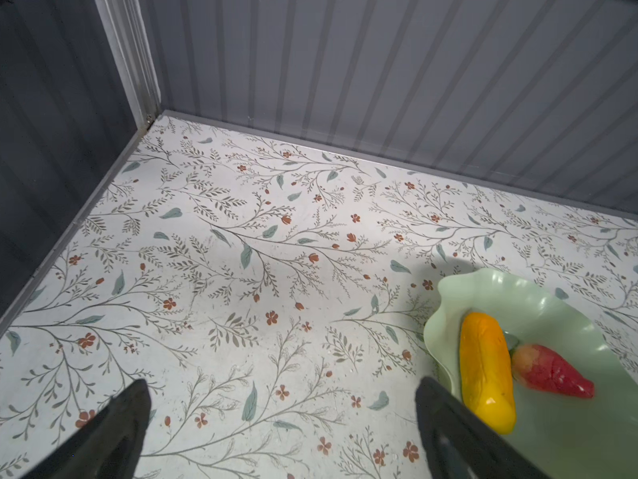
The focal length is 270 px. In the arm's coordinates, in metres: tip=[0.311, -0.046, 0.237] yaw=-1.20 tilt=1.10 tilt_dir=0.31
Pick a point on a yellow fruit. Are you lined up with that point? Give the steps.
Yellow fruit: at (485, 373)
Spot straight below the gripper: (254, 432)
Offset right in the picture ~ 0.243 m
Offset up in the picture ~ 0.045 m
Picture right, in the arm's axes = (cos(yaw), sin(yaw)) = (cos(-1.20), sin(-1.20)) = (0.362, -0.932)
Picture up, in the arm's axes = (-sin(yaw), cos(yaw)) = (0.932, 0.362)
Move = offset right * picture right + offset up * picture up = 0.243 * (0.362, -0.932) + 0.045 * (0.932, 0.362) = (0.130, -0.210) m
New position = tip + move = (0.311, -0.046) + (0.130, -0.210) = (0.441, -0.256) m
Distance to move = sqrt(0.130**2 + (-0.210)**2) = 0.247 m
Lined up (within 0.02 m)? 0.247 >= 0.02, so no
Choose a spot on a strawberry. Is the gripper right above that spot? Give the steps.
Strawberry: at (549, 371)
Spot straight below the gripper: (254, 432)
Offset right in the picture ~ 0.317 m
Offset up in the picture ~ 0.047 m
Picture right, in the arm's axes = (cos(yaw), sin(yaw)) = (cos(-1.20), sin(-1.20)) = (0.362, -0.932)
Picture up, in the arm's axes = (-sin(yaw), cos(yaw)) = (0.932, 0.362)
Move = offset right * picture right + offset up * picture up = 0.317 * (0.362, -0.932) + 0.047 * (0.932, 0.362) = (0.159, -0.278) m
New position = tip + move = (0.311, -0.046) + (0.159, -0.278) = (0.470, -0.324) m
Distance to move = sqrt(0.159**2 + (-0.278)**2) = 0.320 m
Lined up (within 0.02 m)? 0.320 >= 0.02, so no
